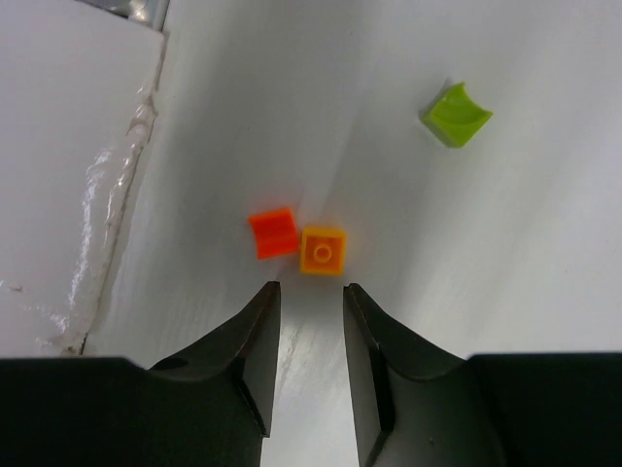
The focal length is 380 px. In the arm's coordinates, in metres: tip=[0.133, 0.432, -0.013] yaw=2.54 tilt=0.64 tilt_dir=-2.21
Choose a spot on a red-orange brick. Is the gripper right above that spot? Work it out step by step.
Red-orange brick: pixel (272, 233)
Spot straight below the gripper: (310, 289)
Error right in the picture ≈ -0.014 m
Error up in the picture ≈ 0.024 m
Picture right, in the arm's axes = (cos(yaw), sin(yaw)) = (cos(2.54), sin(2.54)) = (-0.824, 0.566)
Picture up, in the arm's axes = (-sin(yaw), cos(yaw)) = (-0.566, -0.824)
Move = error right * picture right + error up * picture up = -0.014 * (-0.824, 0.566) + 0.024 * (-0.566, -0.824) = (-0.002, -0.028) m
Goal = tip + move = (0.133, 0.432) + (-0.002, -0.028) = (0.131, 0.404) m
Length of the move = sqrt((-0.002)^2 + (-0.028)^2) = 0.028 m
Lined up (within 0.02 m)? 0.028 >= 0.02, so no
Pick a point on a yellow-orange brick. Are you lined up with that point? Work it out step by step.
Yellow-orange brick: pixel (322, 250)
Spot straight below the gripper: (310, 289)
Error right in the picture ≈ 0.005 m
Error up in the picture ≈ 0.018 m
Picture right, in the arm's axes = (cos(yaw), sin(yaw)) = (cos(2.54), sin(2.54)) = (-0.824, 0.566)
Picture up, in the arm's axes = (-sin(yaw), cos(yaw)) = (-0.566, -0.824)
Move = error right * picture right + error up * picture up = 0.005 * (-0.824, 0.566) + 0.018 * (-0.566, -0.824) = (-0.014, -0.012) m
Goal = tip + move = (0.133, 0.432) + (-0.014, -0.012) = (0.119, 0.420) m
Length of the move = sqrt((-0.014)^2 + (-0.012)^2) = 0.018 m
Lined up (within 0.02 m)? 0.018 < 0.02, so yes
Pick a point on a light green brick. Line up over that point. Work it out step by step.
Light green brick: pixel (456, 114)
Spot straight below the gripper: (310, 289)
Error right in the picture ≈ 0.051 m
Error up in the picture ≈ 0.067 m
Picture right, in the arm's axes = (cos(yaw), sin(yaw)) = (cos(2.54), sin(2.54)) = (-0.824, 0.566)
Picture up, in the arm's axes = (-sin(yaw), cos(yaw)) = (-0.566, -0.824)
Move = error right * picture right + error up * picture up = 0.051 * (-0.824, 0.566) + 0.067 * (-0.566, -0.824) = (-0.080, -0.026) m
Goal = tip + move = (0.133, 0.432) + (-0.080, -0.026) = (0.053, 0.406) m
Length of the move = sqrt((-0.080)^2 + (-0.026)^2) = 0.084 m
Lined up to begin with (within 0.02 m)? 0.084 >= 0.02, so no
